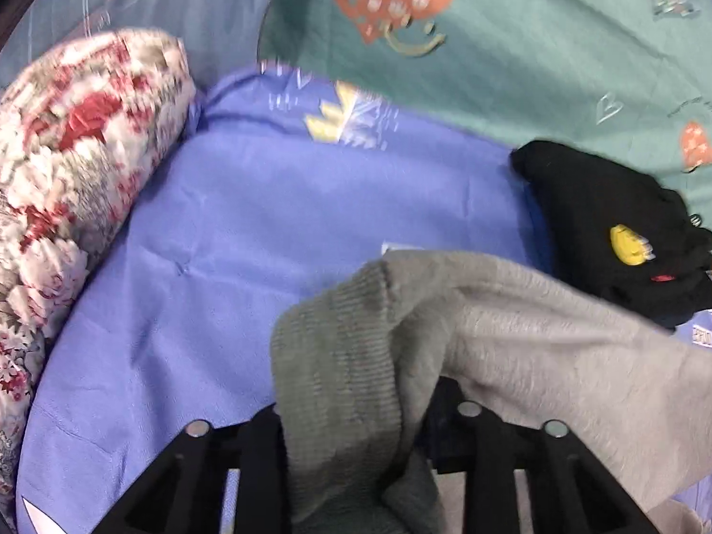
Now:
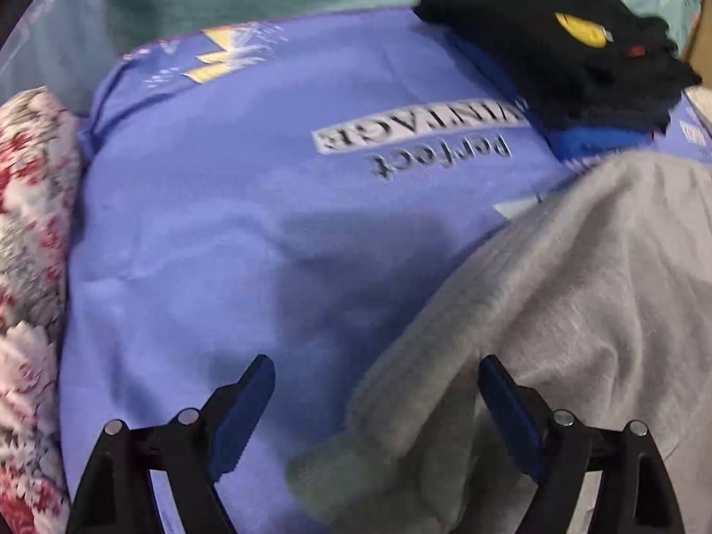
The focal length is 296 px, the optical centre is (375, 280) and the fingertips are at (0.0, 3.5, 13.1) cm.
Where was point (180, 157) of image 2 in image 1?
[267, 196]
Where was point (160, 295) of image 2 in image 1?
[206, 302]
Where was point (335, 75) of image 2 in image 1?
[418, 192]
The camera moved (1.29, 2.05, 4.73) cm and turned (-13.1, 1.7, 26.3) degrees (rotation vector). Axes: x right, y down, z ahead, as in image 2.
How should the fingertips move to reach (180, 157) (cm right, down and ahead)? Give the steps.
Match in image 1: (267, 196)
Lens distortion: too large to triangulate
Estimated depth ≈ 17.9 cm
Right of the camera ≈ -15.2 cm
Down from the camera ≈ -9.6 cm
Offset = (right, down, depth) − fingertips = (-15.2, -9.6, 17.9) − (0.0, 3.5, 13.1) = (-15.2, -13.1, 4.8) cm
If I closed now, would that point be between the fingertips? no
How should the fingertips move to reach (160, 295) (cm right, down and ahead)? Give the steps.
Match in image 1: (206, 302)
Lens distortion: too large to triangulate
Estimated depth ≈ 15.4 cm
Right of the camera ≈ -13.9 cm
Down from the camera ≈ 1.0 cm
Offset = (right, down, depth) − fingertips = (-13.9, 1.0, 15.4) − (0.0, 3.5, 13.1) = (-13.9, -2.5, 2.3) cm
If I closed now, would that point be between the fingertips? no
